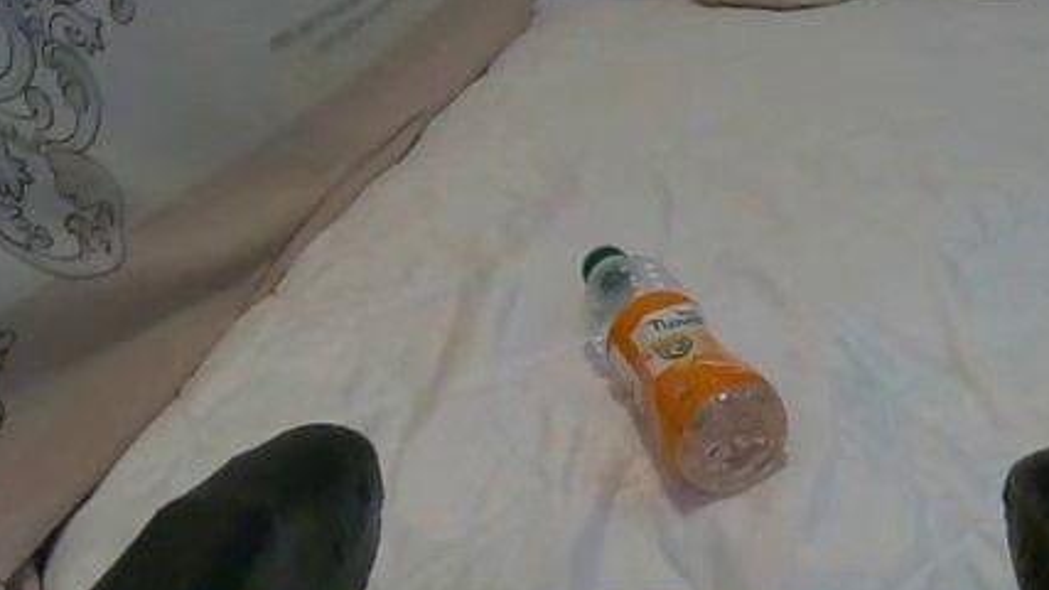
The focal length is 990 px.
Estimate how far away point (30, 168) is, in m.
0.553
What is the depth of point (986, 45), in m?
1.009
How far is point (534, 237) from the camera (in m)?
0.726
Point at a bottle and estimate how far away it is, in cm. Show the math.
Pixel: (711, 411)
Endpoints: (632, 405), (711, 335)
Apparent size = sqrt((711 - 632)^2 + (405 - 335)^2) = 106 px
Physical size: about 5.1 cm
Distance = focal length * physical size / apparent size = 990 * 5.1 / 106 = 47.6 cm
